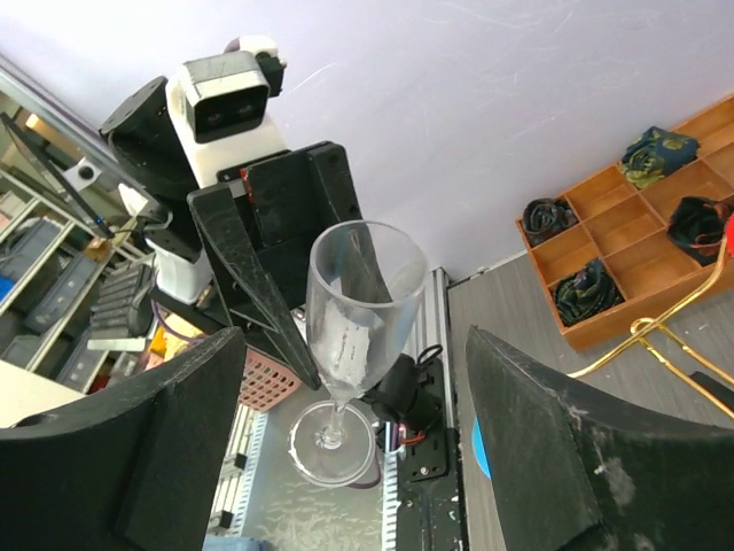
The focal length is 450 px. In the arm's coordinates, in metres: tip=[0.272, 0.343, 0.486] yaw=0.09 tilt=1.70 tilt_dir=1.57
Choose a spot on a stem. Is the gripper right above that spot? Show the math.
Stem: pixel (333, 441)
Where the gripper would land: below the image
Gap right in the image ≈ -0.141 m
Gap up in the image ≈ 0.079 m
Image right, in the arm's axes = (cos(yaw), sin(yaw)) = (cos(0.09), sin(0.09)) = (0.996, 0.090)
Image up, in the arm's axes = (-sin(yaw), cos(yaw)) = (-0.090, 0.996)
Move = gap right × image right + gap up × image up = -0.141 × (0.996, 0.090) + 0.079 × (-0.090, 0.996) = (-0.148, 0.066) m
New position = tip + move = (0.272, 0.343) + (-0.148, 0.066) = (0.124, 0.409) m
Distance to move = √((-0.148)² + 0.066²) = 0.162 m
Lined up (within 0.02 m)? 0.162 ≥ 0.02, so no
